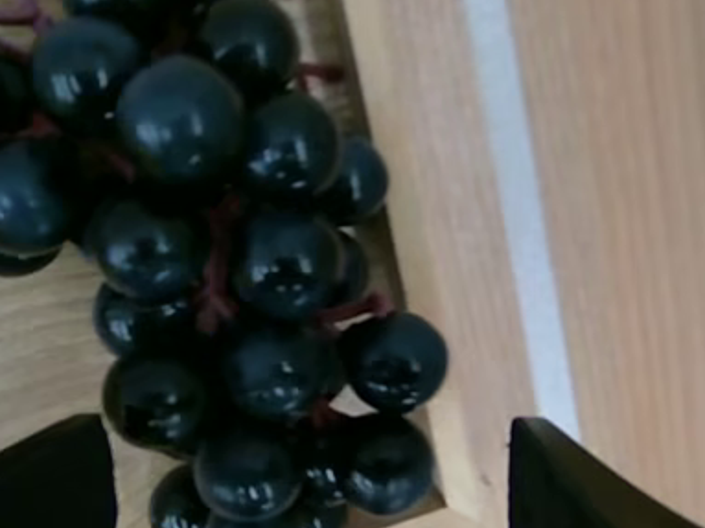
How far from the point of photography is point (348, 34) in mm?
157

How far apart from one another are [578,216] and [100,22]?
13.6cm

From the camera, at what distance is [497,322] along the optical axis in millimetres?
202

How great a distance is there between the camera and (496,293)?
0.656 feet

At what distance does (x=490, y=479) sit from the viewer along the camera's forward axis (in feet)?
0.69

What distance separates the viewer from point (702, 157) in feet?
0.68

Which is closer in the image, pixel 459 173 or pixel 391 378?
pixel 391 378

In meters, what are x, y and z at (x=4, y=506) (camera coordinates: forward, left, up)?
(0.089, 0.042, -0.029)

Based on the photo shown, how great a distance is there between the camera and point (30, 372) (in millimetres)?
170

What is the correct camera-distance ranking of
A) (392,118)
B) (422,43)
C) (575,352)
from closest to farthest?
(392,118) < (422,43) < (575,352)

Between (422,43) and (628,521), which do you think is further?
(422,43)

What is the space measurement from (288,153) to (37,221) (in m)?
0.04

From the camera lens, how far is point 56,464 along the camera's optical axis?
0.334 feet

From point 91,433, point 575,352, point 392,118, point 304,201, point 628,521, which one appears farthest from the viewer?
point 575,352

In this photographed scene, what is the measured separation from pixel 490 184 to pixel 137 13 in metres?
0.10

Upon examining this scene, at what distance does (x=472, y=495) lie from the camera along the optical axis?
0.600ft

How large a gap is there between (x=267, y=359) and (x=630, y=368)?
5.16 inches

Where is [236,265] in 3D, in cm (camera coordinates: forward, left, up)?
(13.0, 2.1, 0.0)

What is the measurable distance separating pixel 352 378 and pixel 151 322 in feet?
0.13

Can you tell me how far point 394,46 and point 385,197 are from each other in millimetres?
43

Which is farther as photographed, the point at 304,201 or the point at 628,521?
the point at 304,201

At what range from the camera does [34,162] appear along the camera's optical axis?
12.2cm

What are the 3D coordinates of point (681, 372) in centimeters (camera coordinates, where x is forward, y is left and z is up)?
(21.9, -10.4, -3.4)
